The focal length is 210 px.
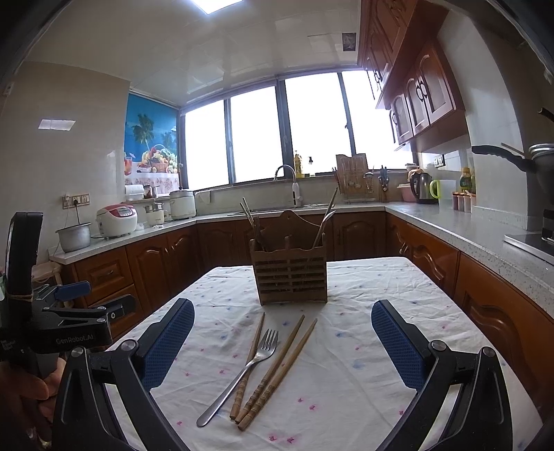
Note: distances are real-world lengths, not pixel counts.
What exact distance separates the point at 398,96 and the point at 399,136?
0.320m

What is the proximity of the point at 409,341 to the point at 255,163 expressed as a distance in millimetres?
2046

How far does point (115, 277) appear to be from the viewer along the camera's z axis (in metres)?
0.829

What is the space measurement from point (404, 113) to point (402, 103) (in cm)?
8.2

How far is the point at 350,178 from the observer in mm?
1493

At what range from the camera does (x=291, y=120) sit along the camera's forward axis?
1771mm

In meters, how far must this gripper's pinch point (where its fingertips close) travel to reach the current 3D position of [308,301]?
0.279

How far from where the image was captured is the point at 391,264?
1.669 feet

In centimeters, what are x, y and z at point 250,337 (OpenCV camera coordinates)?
(-4.6, 15.2, 29.6)

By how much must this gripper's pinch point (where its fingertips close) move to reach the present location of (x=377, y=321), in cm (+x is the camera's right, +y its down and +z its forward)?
(4.7, 0.5, -3.6)

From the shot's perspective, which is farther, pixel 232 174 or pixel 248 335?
pixel 232 174

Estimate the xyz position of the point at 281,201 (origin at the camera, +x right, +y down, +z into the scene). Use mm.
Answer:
(4, -310, 1839)

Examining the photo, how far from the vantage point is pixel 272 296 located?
15.55 inches

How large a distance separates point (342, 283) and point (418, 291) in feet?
0.556

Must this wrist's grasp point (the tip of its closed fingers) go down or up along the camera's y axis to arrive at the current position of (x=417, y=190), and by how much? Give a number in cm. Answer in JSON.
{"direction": "up", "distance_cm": 34.7}

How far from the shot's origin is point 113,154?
1205 millimetres

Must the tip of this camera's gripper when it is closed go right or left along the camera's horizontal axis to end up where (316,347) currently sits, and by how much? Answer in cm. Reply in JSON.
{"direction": "right", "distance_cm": 4.7}

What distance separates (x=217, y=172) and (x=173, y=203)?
60.1cm

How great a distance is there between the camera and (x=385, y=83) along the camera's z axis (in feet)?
3.311

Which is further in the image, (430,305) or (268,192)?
(268,192)

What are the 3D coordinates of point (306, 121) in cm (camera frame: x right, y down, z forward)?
(22.9, -105.9, 173.8)

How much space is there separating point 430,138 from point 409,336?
1.418 m

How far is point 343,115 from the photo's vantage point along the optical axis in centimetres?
163.6

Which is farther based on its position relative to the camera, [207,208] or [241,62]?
[207,208]

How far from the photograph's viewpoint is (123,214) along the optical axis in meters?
1.006

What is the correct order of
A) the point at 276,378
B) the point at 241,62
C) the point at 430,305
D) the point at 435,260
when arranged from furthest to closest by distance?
the point at 241,62 > the point at 435,260 > the point at 430,305 > the point at 276,378

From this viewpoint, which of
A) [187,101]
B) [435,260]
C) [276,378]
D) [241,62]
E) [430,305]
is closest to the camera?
[276,378]
